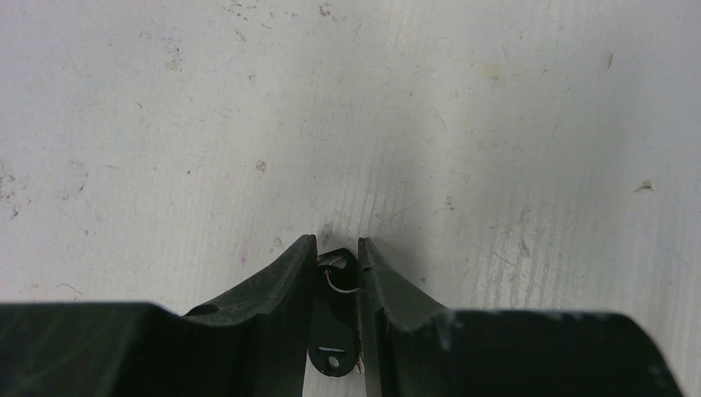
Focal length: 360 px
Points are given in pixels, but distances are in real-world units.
range pixel [513, 155] to pixel [454, 359]	13.1 cm
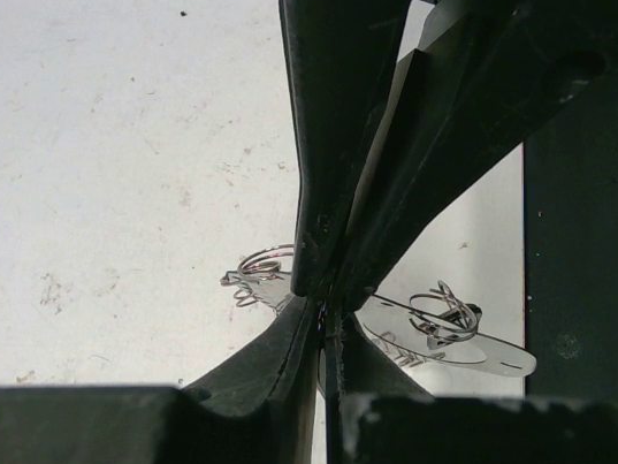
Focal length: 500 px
range pixel [250, 388] to pixel [531, 175]	30.4 cm
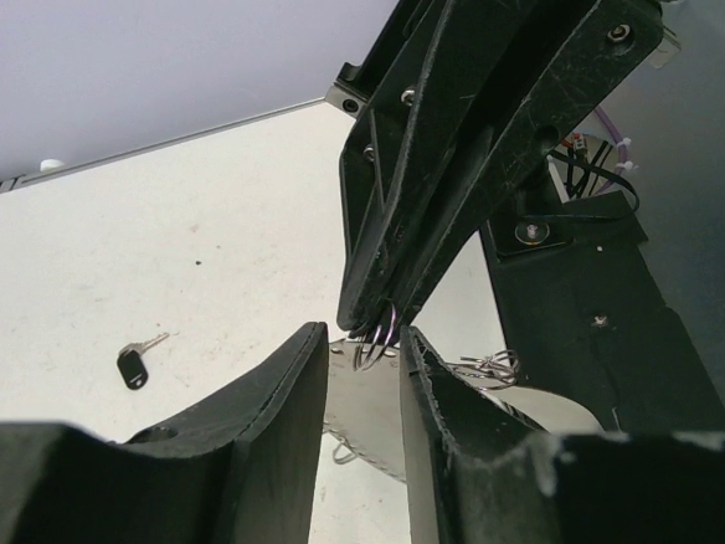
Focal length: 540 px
range pixel [500, 335] to pixel [99, 236]	51.5 cm
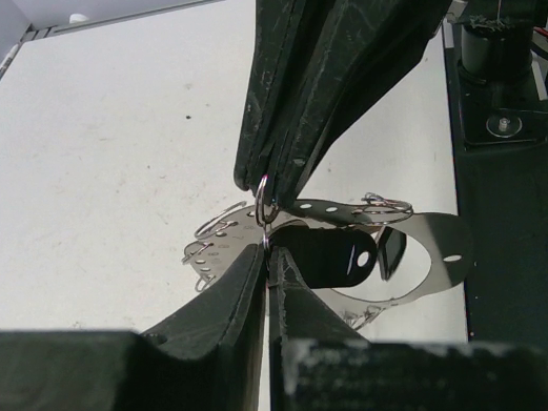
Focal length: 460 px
range pixel [96, 263] to pixel [510, 90]	45.4 cm
